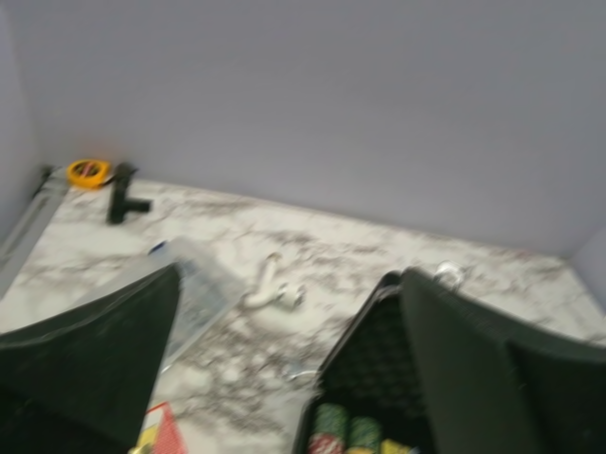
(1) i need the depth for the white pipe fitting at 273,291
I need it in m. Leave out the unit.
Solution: 0.566
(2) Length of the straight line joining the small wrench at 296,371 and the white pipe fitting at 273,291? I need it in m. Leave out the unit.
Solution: 0.121
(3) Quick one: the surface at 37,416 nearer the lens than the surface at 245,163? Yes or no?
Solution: Yes.
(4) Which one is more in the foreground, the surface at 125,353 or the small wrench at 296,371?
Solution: surface at 125,353
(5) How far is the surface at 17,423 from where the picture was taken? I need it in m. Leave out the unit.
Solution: 0.067
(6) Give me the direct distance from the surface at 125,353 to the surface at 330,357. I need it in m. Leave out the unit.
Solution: 0.353
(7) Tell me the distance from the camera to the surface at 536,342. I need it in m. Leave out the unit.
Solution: 0.074
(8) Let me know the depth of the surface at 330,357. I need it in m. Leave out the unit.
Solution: 0.430
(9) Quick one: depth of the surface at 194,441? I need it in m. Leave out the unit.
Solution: 0.414
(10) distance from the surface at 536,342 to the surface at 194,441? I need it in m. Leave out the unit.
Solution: 0.437
